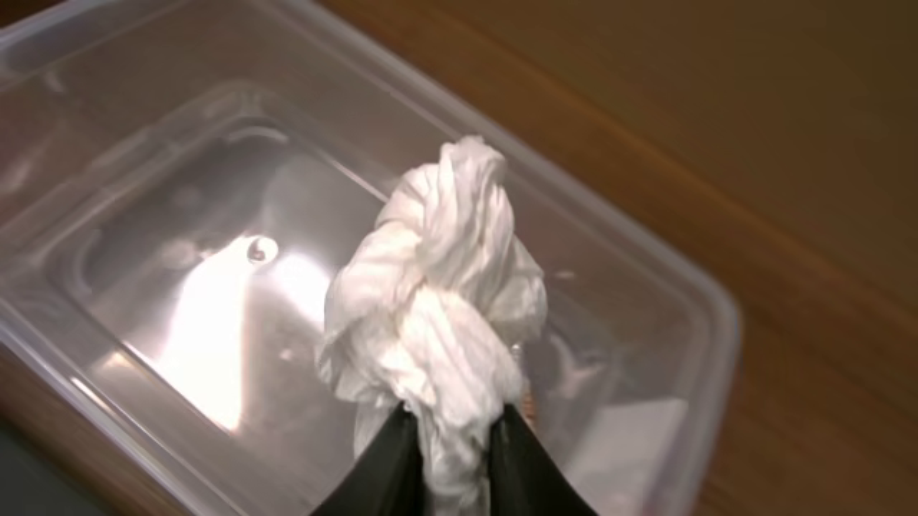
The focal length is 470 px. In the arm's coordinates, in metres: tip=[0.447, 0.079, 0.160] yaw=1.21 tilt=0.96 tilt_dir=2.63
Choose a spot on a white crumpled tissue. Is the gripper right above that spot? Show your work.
White crumpled tissue: pixel (436, 323)
Where the gripper would land: (455, 424)
Error right in the image ≈ -0.007 m
Error up in the image ≈ 0.016 m
Image right, in the arm's axes = (cos(yaw), sin(yaw)) = (cos(1.21), sin(1.21)) = (0.353, 0.936)
Image up, in the arm's axes = (-sin(yaw), cos(yaw)) = (-0.936, 0.353)
Move = error right * image right + error up * image up = -0.007 * (0.353, 0.936) + 0.016 * (-0.936, 0.353) = (-0.017, -0.001) m
Target = tip + move = (0.447, 0.079) + (-0.017, -0.001) = (0.430, 0.078) m
Distance to move = sqrt((-0.017)^2 + (-0.001)^2) = 0.017 m
Lined up (within 0.02 m)? 0.017 < 0.02, so yes
